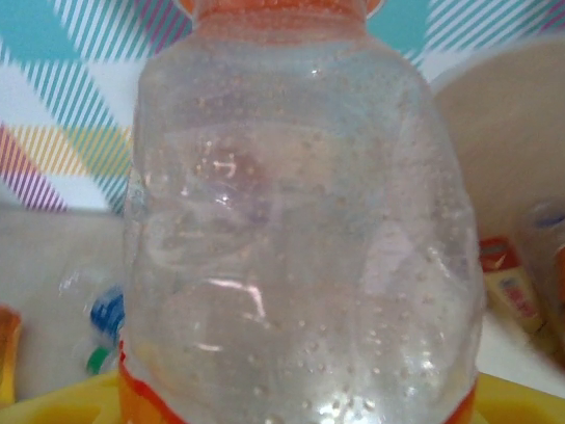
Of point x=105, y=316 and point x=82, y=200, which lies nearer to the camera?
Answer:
Point x=105, y=316
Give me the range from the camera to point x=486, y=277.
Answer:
34.8 cm
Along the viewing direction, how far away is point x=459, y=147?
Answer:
29.5 cm
